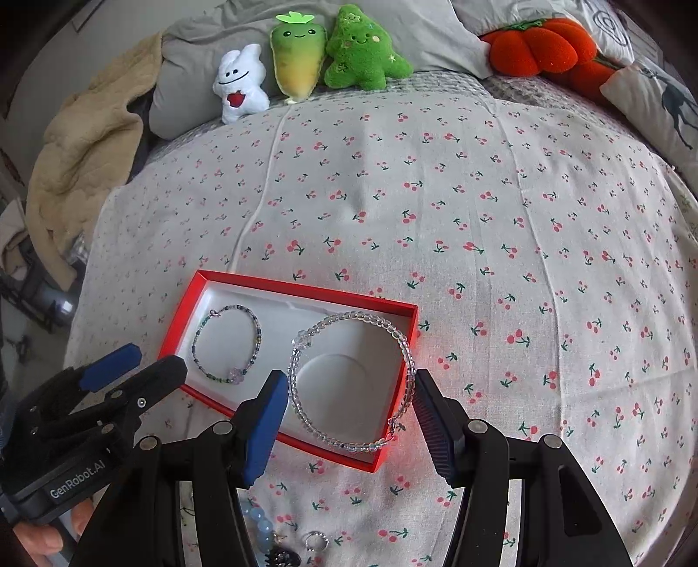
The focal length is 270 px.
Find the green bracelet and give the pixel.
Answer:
(199, 338)

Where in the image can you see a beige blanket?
(83,144)

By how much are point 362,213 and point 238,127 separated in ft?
0.975

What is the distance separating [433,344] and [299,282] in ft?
0.398

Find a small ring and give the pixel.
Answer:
(316, 541)

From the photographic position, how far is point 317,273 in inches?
8.94

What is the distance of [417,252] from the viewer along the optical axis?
0.216 m

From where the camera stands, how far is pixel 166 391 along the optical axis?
117 millimetres

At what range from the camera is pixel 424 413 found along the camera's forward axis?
95 mm

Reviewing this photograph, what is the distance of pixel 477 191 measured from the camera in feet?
0.781

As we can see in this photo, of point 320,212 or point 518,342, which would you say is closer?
point 518,342

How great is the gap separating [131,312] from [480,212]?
0.438m

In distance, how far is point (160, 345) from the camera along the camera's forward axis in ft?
0.766

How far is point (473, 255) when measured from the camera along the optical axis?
0.208 meters

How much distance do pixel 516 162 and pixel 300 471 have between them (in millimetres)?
368

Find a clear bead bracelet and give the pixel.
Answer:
(408, 353)

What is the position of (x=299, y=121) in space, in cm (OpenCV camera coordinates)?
(-7.1, -25.8, 30.5)

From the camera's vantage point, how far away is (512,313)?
18.0cm

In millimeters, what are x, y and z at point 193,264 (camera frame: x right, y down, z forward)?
(-183, -50, 273)

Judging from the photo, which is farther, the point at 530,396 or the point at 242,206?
the point at 242,206

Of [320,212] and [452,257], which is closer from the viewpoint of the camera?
[452,257]
